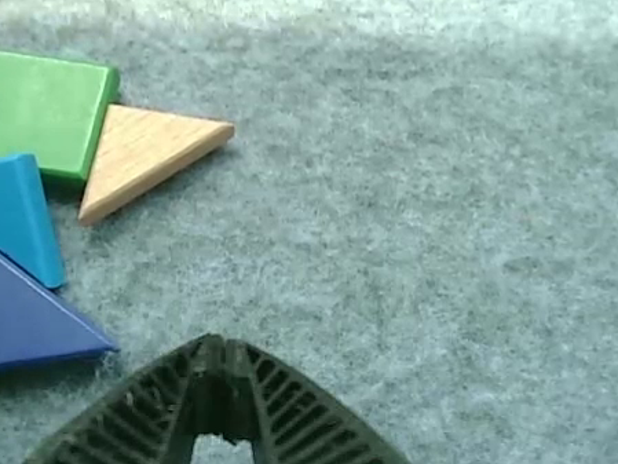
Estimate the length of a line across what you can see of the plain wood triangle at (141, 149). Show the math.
Real size ≈ 2.5 cm
Endpoints: (114, 104), (160, 181)
Size in pixels = √((160 - 114)² + (181 - 104)²) = 90 px
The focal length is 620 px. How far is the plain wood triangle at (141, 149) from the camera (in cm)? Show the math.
Depth = focal length × real size / size in pixels = 620 × 2.5 / 90 = 17.2 cm
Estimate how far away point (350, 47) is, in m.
0.190
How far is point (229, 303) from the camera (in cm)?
16.3
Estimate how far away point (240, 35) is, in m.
0.189
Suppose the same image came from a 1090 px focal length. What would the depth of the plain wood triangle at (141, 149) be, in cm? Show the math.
Depth = focal length × real size / size in pixels = 1090 × 2.5 / 90 = 30.3 cm
